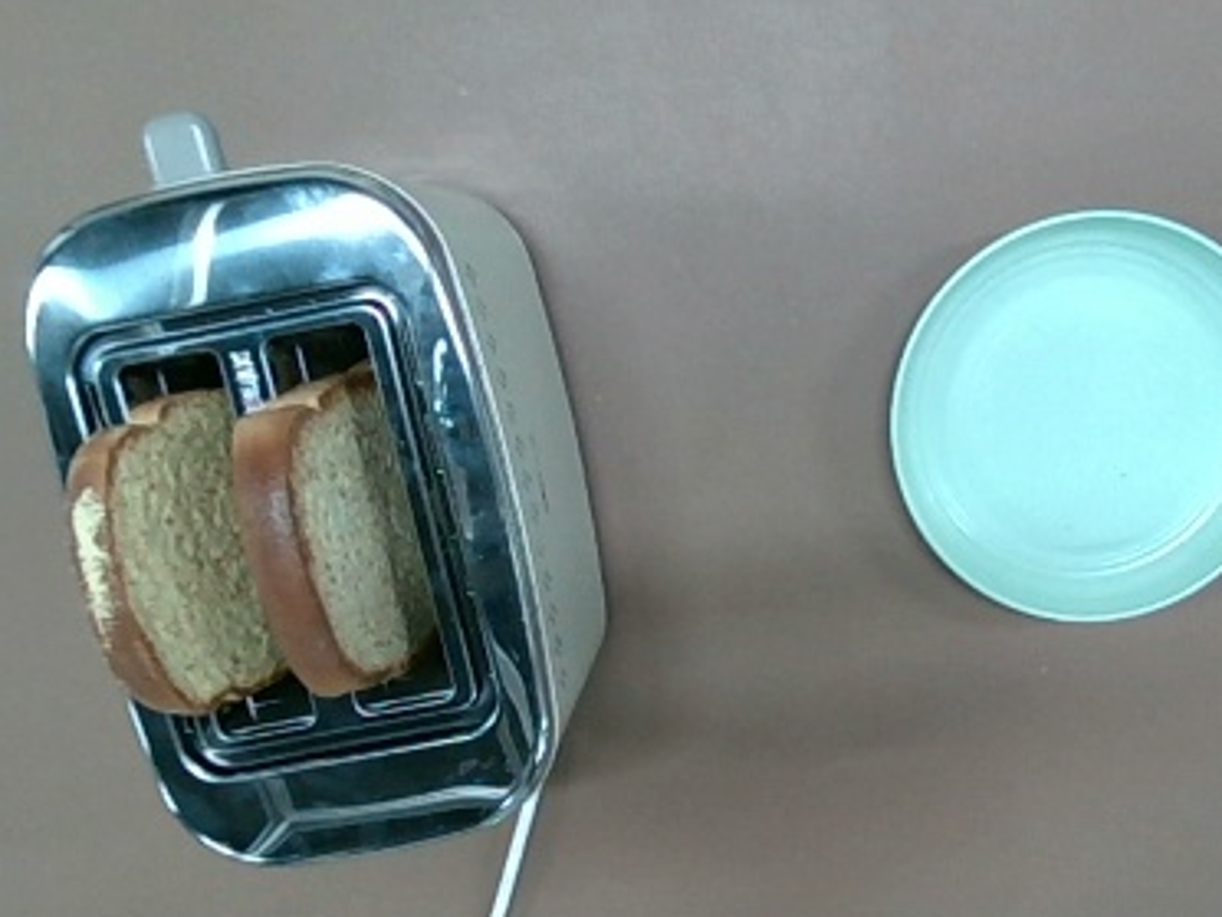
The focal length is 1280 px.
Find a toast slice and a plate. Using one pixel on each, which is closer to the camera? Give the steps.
Toast slice: pixel (152, 507), depth ~ 41.9 cm
Plate: pixel (1095, 422), depth ~ 62.9 cm
Depths: 41.9 < 62.9
Answer: toast slice
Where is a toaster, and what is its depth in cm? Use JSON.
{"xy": [248, 284], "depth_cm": 43.0}
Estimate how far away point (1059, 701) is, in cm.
66.2
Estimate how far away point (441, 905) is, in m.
0.675
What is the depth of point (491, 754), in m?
0.467
